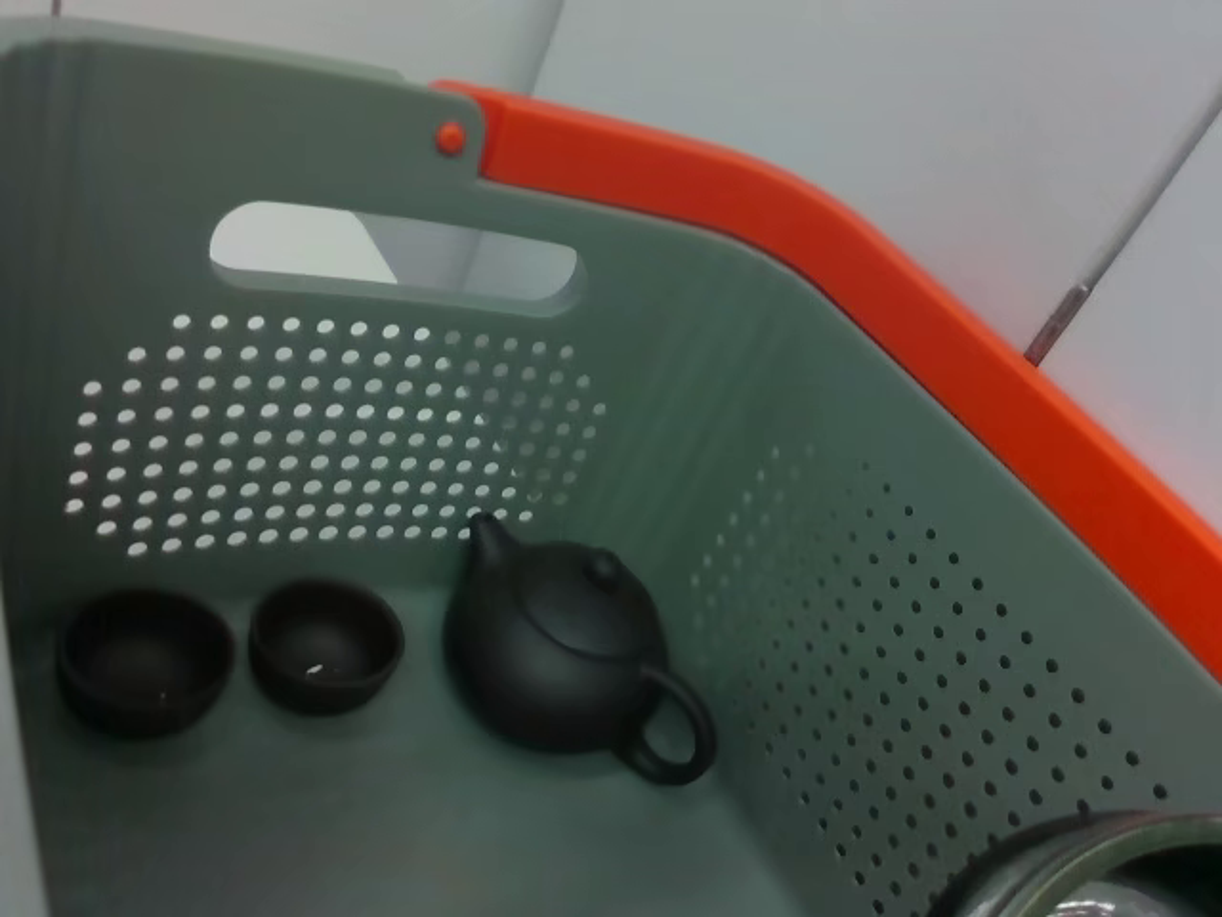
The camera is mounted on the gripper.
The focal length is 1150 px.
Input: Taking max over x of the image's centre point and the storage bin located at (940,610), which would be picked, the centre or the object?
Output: the object
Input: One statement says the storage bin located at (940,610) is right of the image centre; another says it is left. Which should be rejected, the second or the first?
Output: the second
